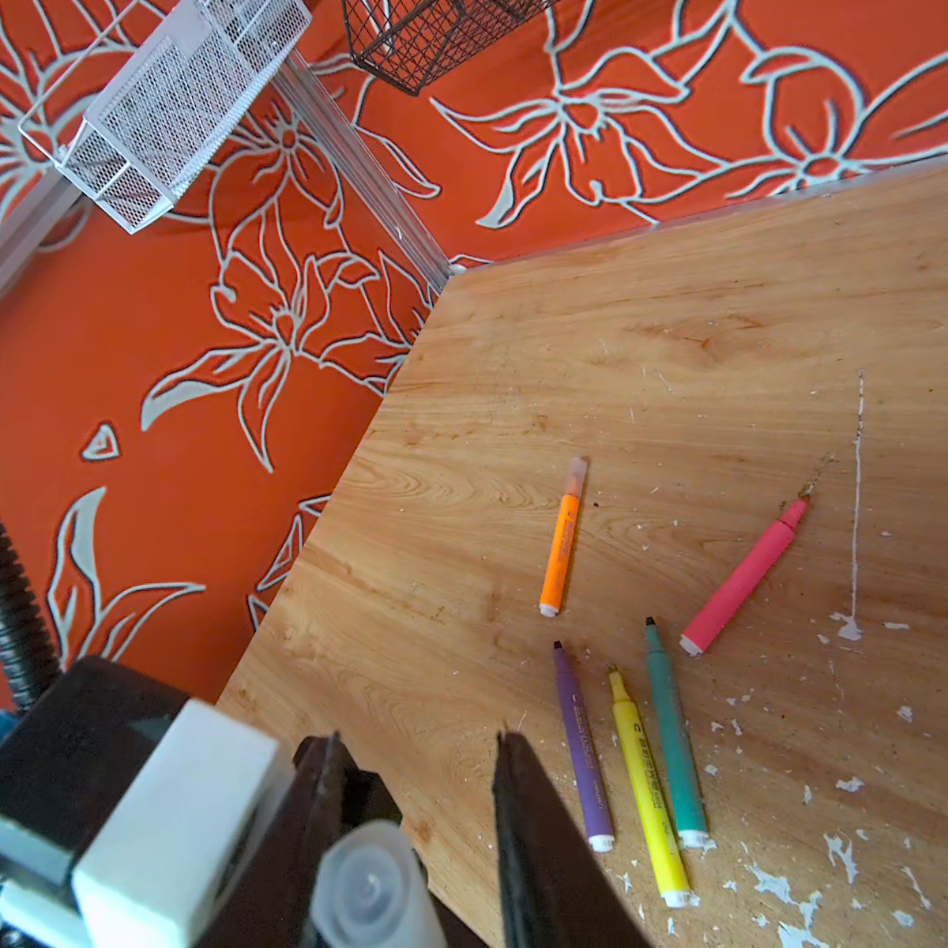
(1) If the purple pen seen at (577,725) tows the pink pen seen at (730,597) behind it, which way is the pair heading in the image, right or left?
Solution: left
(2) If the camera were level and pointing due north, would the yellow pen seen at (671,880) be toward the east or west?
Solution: east
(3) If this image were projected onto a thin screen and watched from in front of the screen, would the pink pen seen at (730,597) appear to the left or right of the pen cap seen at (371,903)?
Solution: right
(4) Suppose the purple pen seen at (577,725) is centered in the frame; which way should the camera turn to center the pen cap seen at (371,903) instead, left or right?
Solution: left
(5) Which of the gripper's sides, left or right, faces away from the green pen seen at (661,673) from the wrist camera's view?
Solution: left
